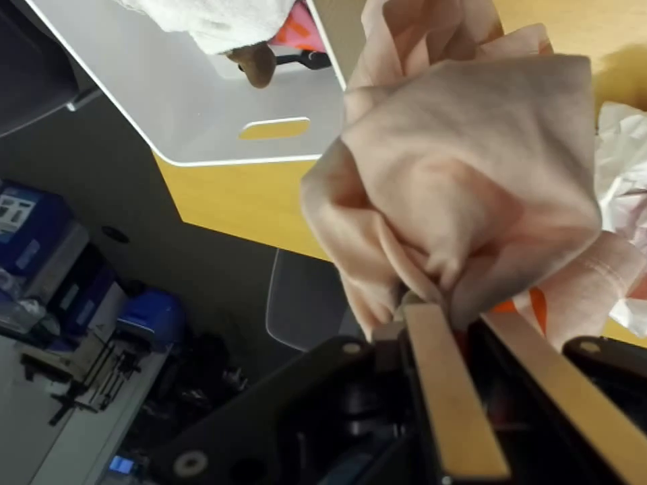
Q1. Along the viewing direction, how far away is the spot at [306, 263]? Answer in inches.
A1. about 43.1 inches

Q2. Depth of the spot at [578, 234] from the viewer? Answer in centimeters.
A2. about 12.9 centimeters

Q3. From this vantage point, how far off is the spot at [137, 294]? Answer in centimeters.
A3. about 430.2 centimeters

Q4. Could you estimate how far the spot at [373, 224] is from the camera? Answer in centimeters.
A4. about 13.9 centimeters

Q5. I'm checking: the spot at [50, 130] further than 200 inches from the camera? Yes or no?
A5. no

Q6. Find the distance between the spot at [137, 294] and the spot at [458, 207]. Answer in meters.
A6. about 4.498 meters

